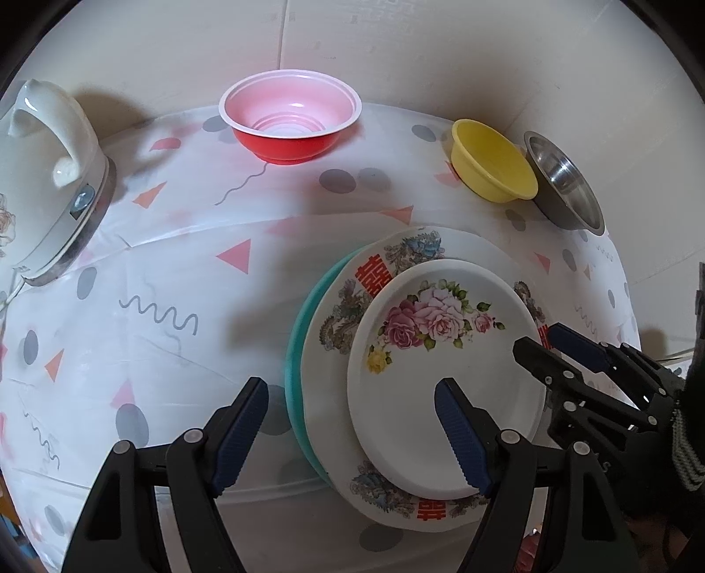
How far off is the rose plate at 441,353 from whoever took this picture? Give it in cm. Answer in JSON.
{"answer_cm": 17.3}
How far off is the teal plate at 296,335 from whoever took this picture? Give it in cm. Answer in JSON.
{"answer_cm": 15.5}
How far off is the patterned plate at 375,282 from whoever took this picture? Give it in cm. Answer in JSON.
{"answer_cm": 15.7}
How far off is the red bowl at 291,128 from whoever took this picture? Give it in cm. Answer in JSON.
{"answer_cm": 22.0}
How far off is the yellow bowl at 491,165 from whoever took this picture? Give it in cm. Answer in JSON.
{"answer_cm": 27.2}
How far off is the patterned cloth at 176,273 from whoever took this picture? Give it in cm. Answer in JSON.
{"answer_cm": 15.9}
